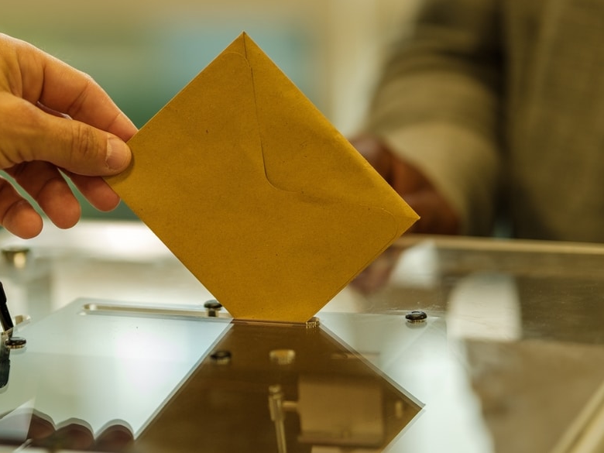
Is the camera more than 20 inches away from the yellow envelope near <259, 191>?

Yes

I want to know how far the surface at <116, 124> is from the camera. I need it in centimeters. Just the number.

81.8

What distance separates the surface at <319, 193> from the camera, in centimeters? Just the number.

76.9

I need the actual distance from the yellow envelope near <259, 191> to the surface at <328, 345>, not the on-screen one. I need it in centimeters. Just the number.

9.3

